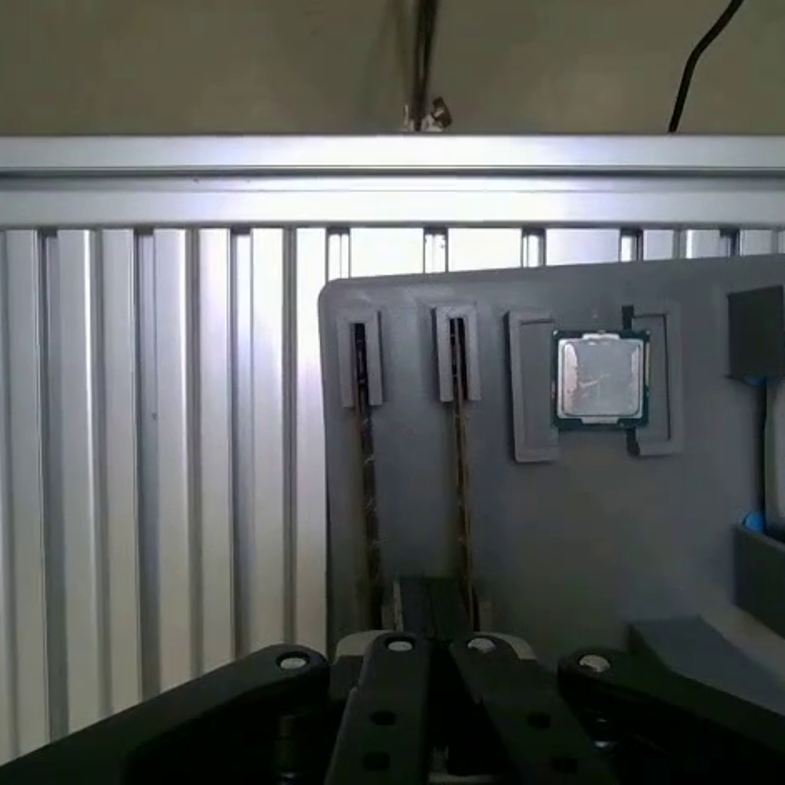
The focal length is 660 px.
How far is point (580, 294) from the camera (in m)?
0.257
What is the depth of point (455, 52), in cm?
69.4
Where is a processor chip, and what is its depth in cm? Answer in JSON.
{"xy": [600, 367], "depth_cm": 24.7}
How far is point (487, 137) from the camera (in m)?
0.263
